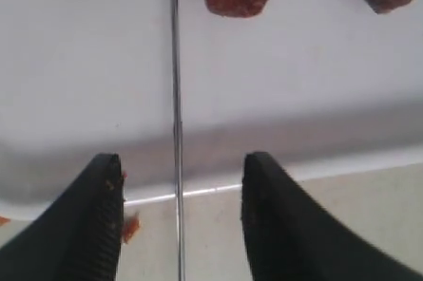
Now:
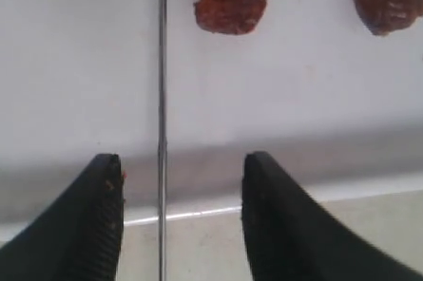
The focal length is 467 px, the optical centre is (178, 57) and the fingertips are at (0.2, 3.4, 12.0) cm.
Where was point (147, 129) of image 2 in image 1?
[162, 111]
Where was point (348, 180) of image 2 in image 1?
[355, 153]
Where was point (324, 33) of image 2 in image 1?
[329, 13]
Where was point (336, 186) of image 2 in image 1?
[343, 160]
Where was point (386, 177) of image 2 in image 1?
[392, 150]
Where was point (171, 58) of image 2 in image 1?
[183, 42]
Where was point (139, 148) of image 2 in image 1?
[155, 130]
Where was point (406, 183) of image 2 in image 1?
[411, 155]
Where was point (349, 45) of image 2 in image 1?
[353, 23]
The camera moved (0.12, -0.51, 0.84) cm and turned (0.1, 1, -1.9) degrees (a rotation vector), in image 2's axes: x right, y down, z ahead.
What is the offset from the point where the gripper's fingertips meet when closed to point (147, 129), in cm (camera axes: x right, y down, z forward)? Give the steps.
In image 1: (162, 111)
Lens distortion: small
With the camera's turn undone = (162, 111) rotated by (-0.1, -1, 1.9) degrees = (152, 111)
Parallax in y = 111 - 129 = -18 px
Pixels from centre = 111 - 57 = 54 px
Depth = (focal length × move down - pixels from centre × move ahead) / parallax = (467 × (-0.51) - 54 × 0.84) / (-18) = (-238.17 - 45.36) / (-18) = -283.53 / (-18) = 15.8 cm
Right of the camera = (x - centre x) × depth / focal length = (147 - 178) × 15.8 / 467 = -1.0 cm
Down from the camera = (y - centre y) × depth / focal length = (129 - 57) × 15.8 / 467 = 2.4 cm
Offset = (right, down, depth) - fingertips = (-1.0, 2.4, 15.8) - (0.2, 3.4, 12.0) = (-1.2, -1.0, 3.8) cm
Is that point where the fingertips would close? no
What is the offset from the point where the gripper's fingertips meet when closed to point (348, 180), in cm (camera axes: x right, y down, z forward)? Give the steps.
In image 1: (355, 153)
Lens distortion: small
With the camera's turn undone = (355, 153) rotated by (-0.1, -1, 1.9) degrees = (343, 159)
Parallax in y = 159 - 180 = -21 px
Pixels from centre = 159 - 57 = 102 px
Depth = (focal length × move down - pixels from centre × move ahead) / parallax = (467 × (-0.51) - 102 × 0.84) / (-21) = (-238.17 - 85.68) / (-21) = -323.85 / (-21) = 15.4 cm
Right of the camera = (x - centre x) × depth / focal length = (348 - 178) × 15.4 / 467 = 5.6 cm
Down from the camera = (y - centre y) × depth / focal length = (180 - 57) × 15.4 / 467 = 4.1 cm
Offset = (right, down, depth) - fingertips = (5.6, 4.1, 15.4) - (0.2, 3.4, 12.0) = (5.4, 0.7, 3.4) cm
Is that point where the fingertips would close? no
